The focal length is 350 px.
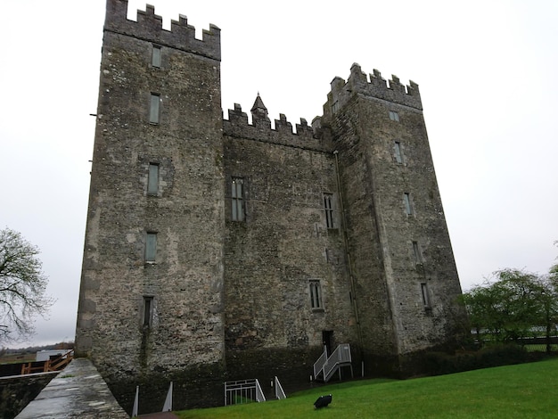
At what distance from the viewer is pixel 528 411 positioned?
286 inches

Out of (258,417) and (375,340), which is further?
(375,340)

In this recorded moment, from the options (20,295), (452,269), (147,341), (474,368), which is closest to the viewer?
(147,341)

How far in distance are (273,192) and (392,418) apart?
42.6 ft

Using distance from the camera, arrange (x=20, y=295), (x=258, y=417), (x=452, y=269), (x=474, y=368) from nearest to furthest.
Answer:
(x=258, y=417), (x=474, y=368), (x=452, y=269), (x=20, y=295)

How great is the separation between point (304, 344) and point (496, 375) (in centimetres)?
818

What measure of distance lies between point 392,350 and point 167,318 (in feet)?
34.0

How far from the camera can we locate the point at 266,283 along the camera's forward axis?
56.3ft

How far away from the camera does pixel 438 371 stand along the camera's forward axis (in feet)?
52.9

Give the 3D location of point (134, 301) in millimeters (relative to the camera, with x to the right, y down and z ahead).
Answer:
(-5231, 3332, 12570)

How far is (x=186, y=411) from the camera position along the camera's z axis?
1133 centimetres

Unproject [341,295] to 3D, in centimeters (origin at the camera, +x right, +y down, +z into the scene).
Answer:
(343, 470, 1902)

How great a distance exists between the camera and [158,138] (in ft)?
48.7

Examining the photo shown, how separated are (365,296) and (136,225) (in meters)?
11.9

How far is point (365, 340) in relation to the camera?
18.0m

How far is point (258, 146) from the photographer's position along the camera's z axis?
63.6 feet

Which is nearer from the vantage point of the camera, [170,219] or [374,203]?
[170,219]

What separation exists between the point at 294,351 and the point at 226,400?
405cm

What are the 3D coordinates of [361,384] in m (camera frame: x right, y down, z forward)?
(3.60, 7.65, 15.20)

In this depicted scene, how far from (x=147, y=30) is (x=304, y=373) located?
17664mm

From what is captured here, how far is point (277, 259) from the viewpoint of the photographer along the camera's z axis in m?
17.9

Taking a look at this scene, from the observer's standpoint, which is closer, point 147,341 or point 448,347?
point 147,341

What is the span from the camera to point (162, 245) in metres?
13.6
